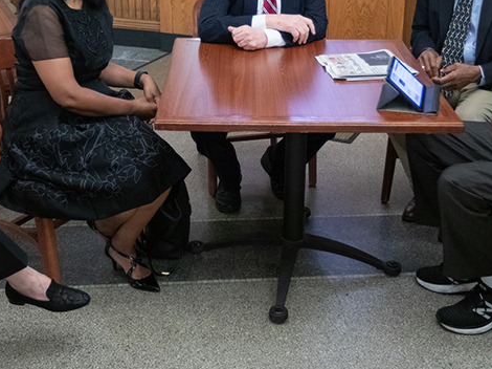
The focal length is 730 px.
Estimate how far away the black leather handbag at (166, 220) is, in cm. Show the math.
Opposite edges: (187, 189), (145, 252)
Physical span ~ 29.3 cm
Span in pixels = sqrt((187 - 145)**2 + (252 - 189)**2) = 76 px
Distance = focal length * physical span / span in pixels = 730 * 29.3 / 76 = 281.4 cm
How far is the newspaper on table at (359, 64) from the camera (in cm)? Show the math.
Opposite edges: (318, 61), (393, 55)
Physical span ~ 28.6 cm
Span in pixels = sqrt((393 - 318)**2 + (61 - 55)**2) = 75 px
Distance = focal length * physical span / span in pixels = 730 * 28.6 / 75 = 278.4 cm
